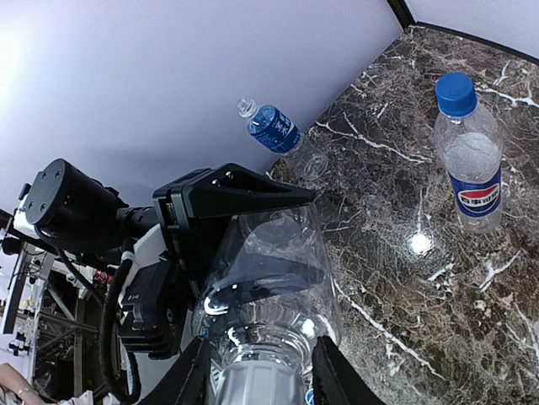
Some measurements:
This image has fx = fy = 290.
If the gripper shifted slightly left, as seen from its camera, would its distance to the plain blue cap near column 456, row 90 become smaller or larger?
larger

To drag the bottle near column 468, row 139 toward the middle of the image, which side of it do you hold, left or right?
left

